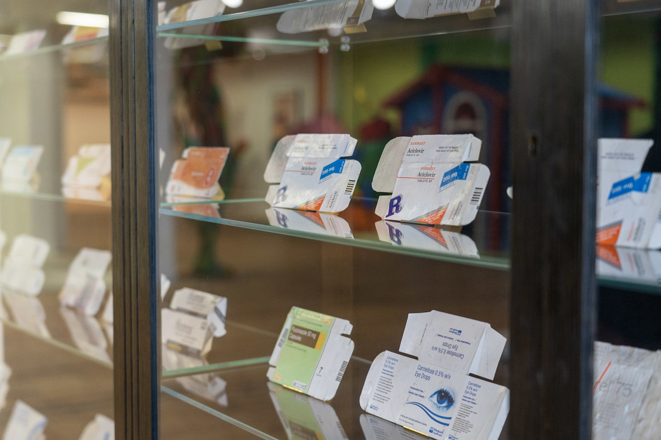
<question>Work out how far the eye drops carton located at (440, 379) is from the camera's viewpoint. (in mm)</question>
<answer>1118 millimetres</answer>
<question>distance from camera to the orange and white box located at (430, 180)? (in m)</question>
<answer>1.118 metres</answer>
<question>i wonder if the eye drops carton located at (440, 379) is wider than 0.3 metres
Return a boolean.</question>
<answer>false</answer>
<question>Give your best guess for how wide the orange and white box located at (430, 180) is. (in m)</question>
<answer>0.132 metres</answer>
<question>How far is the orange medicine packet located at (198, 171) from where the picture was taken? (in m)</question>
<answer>1.430 metres</answer>
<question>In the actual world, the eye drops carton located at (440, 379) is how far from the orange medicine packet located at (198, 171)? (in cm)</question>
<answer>50.4 centimetres</answer>
